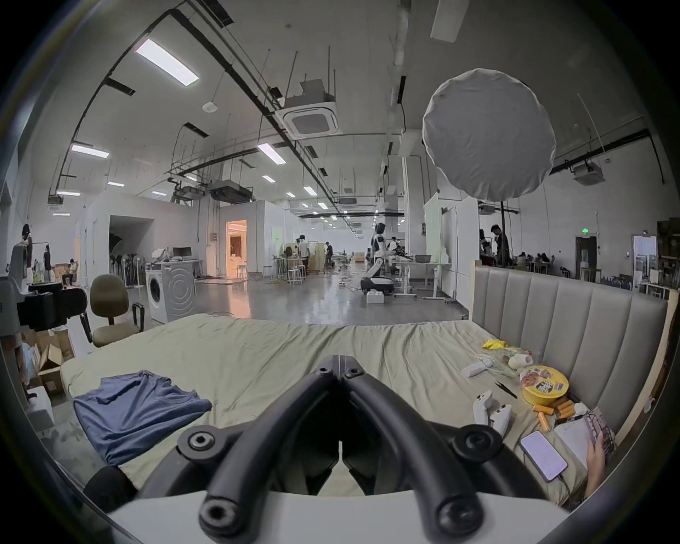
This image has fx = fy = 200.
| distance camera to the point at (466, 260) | 2.72 meters |
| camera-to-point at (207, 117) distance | 3.88 meters |
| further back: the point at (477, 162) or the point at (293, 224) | the point at (293, 224) |
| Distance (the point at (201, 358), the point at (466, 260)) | 3.31 meters |
